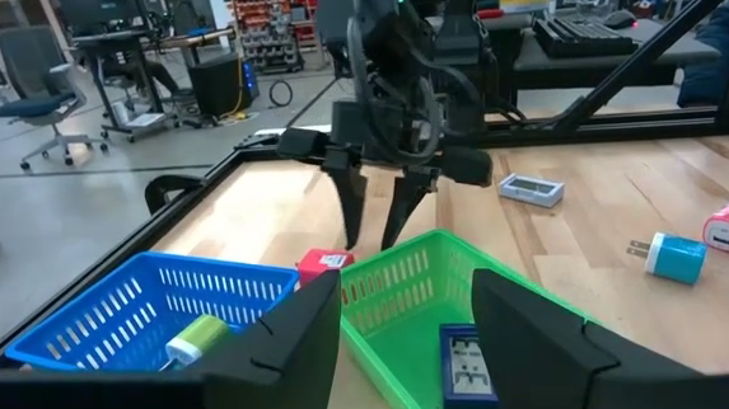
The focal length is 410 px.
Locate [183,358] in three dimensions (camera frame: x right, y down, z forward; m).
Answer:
(-0.119, 0.102, 0.270)

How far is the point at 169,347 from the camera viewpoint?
270 mm

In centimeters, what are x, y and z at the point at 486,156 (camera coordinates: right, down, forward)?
(9.5, -3.7, 32.1)

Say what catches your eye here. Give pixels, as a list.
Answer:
- cube (323,262)

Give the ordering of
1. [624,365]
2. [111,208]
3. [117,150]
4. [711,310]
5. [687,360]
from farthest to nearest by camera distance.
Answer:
[117,150], [111,208], [711,310], [687,360], [624,365]

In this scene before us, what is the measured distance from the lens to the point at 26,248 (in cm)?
237.6

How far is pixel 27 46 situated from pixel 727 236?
4.599m

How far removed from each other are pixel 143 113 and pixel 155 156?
3.194 ft

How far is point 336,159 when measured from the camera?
1.170ft

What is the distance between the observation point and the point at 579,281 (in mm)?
327

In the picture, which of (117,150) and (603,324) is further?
(117,150)

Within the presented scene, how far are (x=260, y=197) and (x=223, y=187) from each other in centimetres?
8.0

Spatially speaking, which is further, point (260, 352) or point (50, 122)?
point (50, 122)

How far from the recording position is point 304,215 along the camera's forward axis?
1.600ft

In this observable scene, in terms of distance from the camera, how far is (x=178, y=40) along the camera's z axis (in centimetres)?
415.1

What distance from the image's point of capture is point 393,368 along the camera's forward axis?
26.8cm

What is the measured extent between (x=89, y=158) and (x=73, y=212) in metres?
1.266

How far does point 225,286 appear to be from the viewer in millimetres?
312
